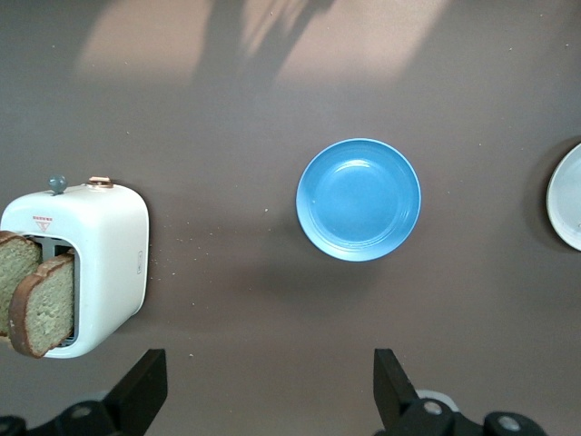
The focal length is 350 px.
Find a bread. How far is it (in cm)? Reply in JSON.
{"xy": [41, 311], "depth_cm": 40.3}
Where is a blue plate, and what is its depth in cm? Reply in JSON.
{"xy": [358, 193], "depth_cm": 57.9}
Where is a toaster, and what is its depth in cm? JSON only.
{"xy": [97, 218], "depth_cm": 44.9}
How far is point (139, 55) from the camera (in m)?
0.552
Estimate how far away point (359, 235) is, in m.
0.590
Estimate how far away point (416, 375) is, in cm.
64.4
